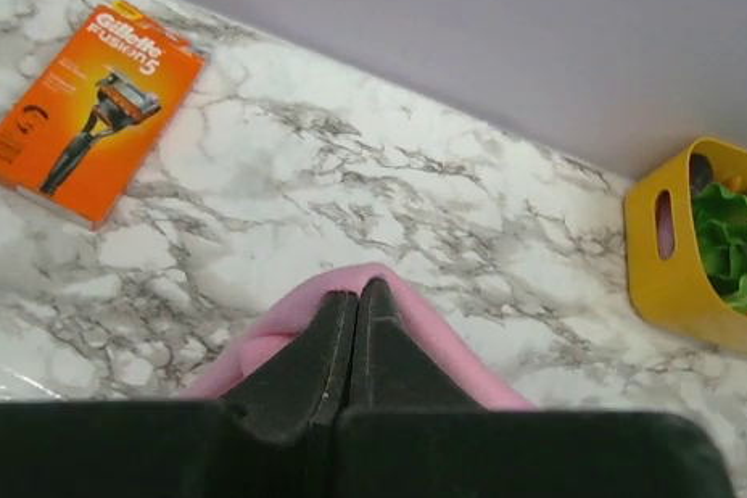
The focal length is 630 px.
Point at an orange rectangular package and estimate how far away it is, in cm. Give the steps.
Pixel: (71, 144)
Endpoints: (39, 77), (148, 150)
Size in pixels = sqrt((148 - 39)^2 + (150 - 77)^2) = 131 px
True size: about 10.0 cm
Distance from the camera = focal length * true size / size in pixels = 630 * 10.0 / 131 = 48.1 cm
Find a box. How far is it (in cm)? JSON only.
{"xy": [672, 292], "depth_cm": 66.4}
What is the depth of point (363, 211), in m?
0.615
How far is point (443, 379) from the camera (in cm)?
8.8
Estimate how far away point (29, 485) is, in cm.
3.1
